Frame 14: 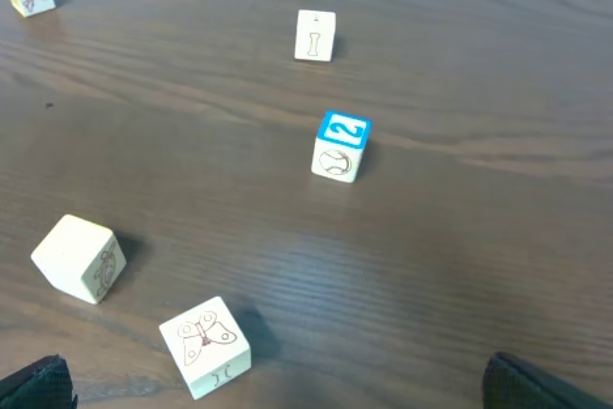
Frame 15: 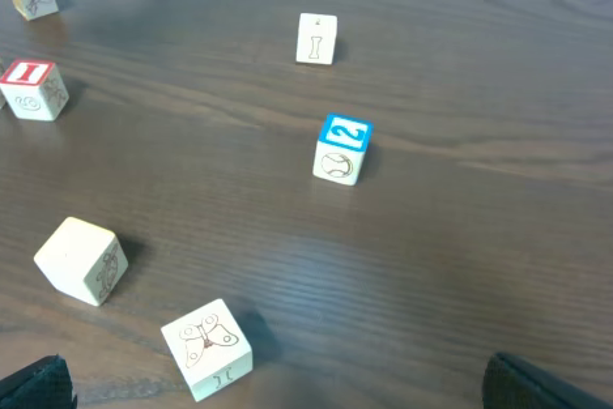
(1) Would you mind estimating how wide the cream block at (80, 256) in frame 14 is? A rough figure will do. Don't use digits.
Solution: Four centimetres
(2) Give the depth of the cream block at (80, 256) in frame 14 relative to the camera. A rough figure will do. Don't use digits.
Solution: Twenty centimetres
